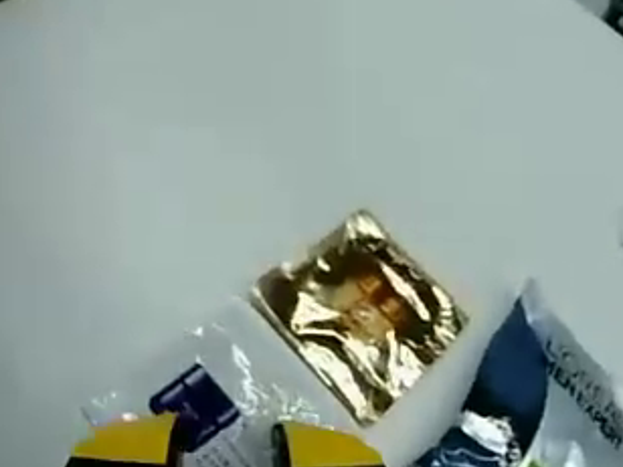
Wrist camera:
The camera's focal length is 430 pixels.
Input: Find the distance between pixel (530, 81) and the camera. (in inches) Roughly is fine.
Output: ~12 in
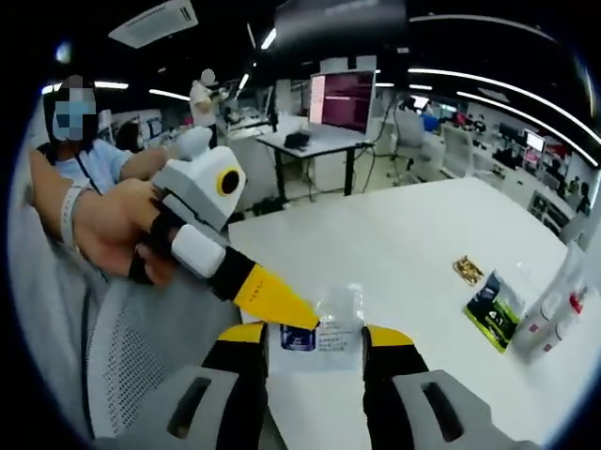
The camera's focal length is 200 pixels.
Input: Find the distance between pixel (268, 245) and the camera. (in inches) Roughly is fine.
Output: ~15 in
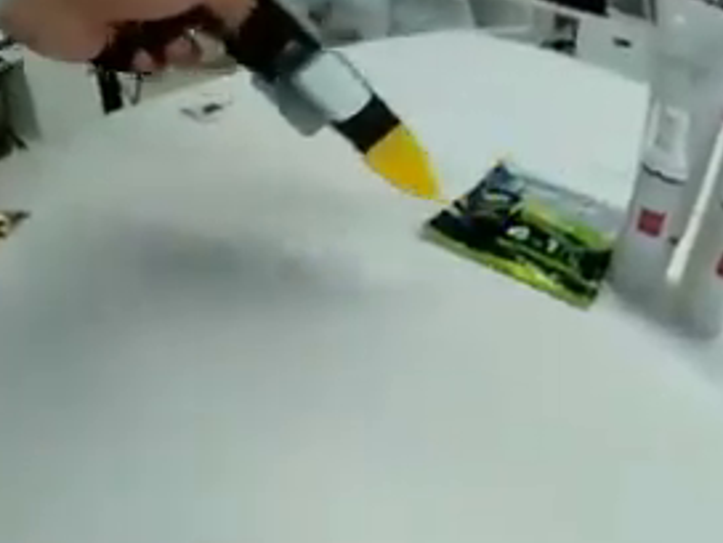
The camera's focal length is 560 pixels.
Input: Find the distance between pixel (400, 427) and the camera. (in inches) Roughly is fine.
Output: ~9 in
